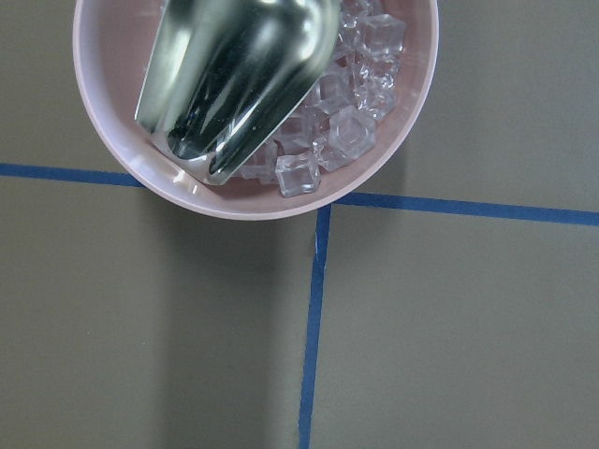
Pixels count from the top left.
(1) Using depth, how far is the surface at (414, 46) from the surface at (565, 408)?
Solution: 0.286 meters
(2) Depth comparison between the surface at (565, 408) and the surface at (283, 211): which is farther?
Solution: the surface at (565, 408)
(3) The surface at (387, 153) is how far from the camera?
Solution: 0.232 meters
